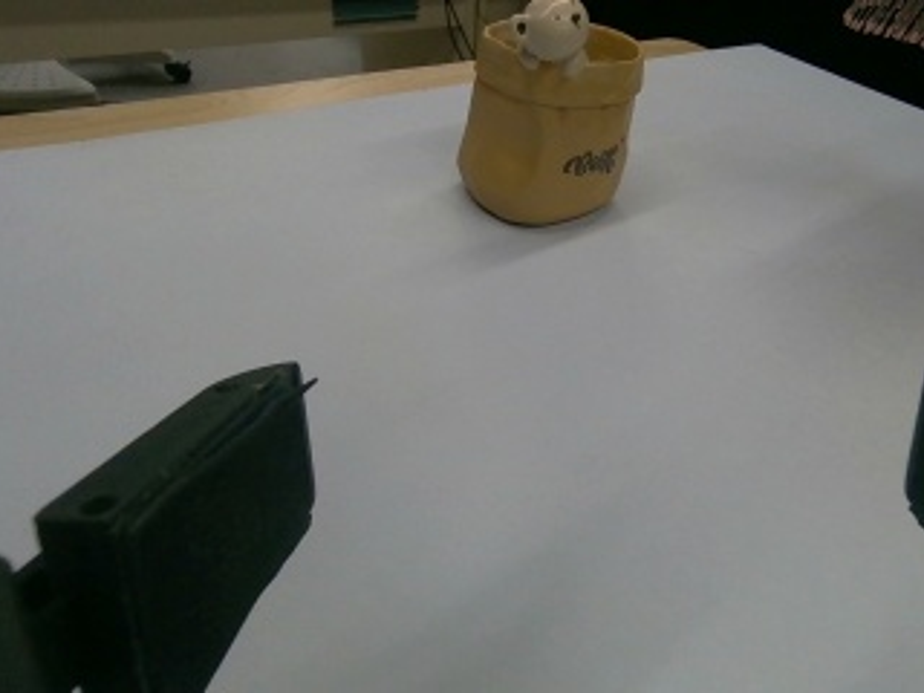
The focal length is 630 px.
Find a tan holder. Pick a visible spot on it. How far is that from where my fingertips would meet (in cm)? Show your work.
Where the fingertips would meet: pixel (597, 388), depth ~ 11.4 cm
Tan holder: pixel (544, 140), depth ~ 27.8 cm
Forward = object depth - fingertip depth = 27.8 - 11.4 = 16.4 cm
Right of the fingertips ~ -0.9 cm
Down from the fingertips ~ -9.9 cm
Straight-line distance = sqrt(forward**2 + right**2 + down**2) = sqrt(16.4**2 + (-0.9)**2 + (-9.9)**2) = 19.2 cm
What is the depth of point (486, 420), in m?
0.210
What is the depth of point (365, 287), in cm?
25.7
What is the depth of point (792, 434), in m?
0.225
